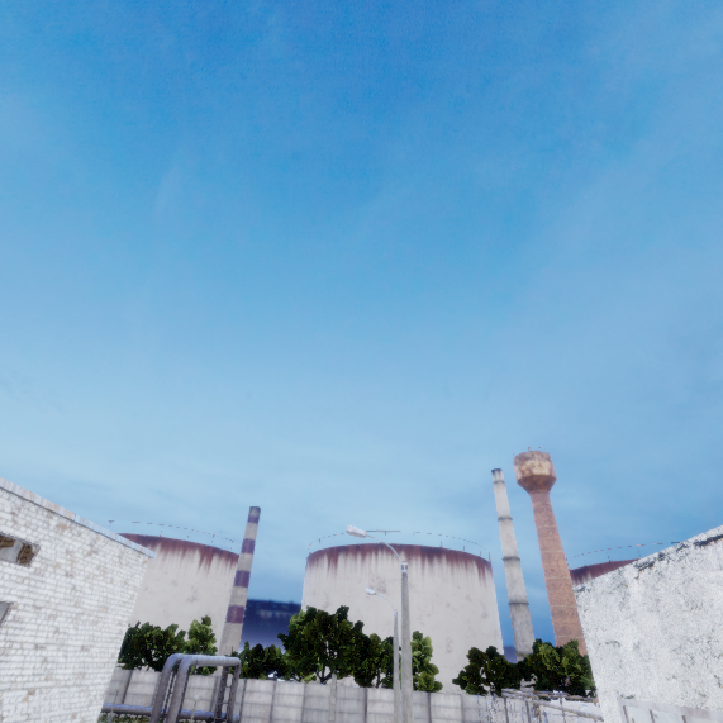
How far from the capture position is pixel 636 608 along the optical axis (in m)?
10.1

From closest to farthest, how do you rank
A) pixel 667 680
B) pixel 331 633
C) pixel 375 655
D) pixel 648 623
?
pixel 667 680, pixel 648 623, pixel 331 633, pixel 375 655

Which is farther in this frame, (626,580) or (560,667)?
(560,667)

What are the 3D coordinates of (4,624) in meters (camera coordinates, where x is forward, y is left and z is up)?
(17.49, 16.27, -12.01)

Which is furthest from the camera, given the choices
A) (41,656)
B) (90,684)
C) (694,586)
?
(90,684)

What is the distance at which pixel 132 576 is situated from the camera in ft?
87.5

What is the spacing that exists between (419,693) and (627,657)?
35178 mm

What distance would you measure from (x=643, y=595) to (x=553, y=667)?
4066 centimetres

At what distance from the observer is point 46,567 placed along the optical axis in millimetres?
19793

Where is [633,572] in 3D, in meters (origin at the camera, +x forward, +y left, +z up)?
(10.21, -6.78, -5.33)

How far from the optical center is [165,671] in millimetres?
24929

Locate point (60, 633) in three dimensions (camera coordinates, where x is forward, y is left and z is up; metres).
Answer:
(20.55, 16.08, -14.54)

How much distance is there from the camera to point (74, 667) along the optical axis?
21441 mm

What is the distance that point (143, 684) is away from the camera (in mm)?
37756

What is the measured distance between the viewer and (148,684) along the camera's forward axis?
124ft

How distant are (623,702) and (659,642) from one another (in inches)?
114

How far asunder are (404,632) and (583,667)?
127 ft

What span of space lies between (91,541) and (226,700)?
25765 millimetres

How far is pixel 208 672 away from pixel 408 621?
3779cm

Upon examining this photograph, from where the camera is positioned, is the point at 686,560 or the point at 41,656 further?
the point at 41,656

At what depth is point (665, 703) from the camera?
29.4 feet

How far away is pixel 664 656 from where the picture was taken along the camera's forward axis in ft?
29.7

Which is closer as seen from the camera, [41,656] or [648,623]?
[648,623]
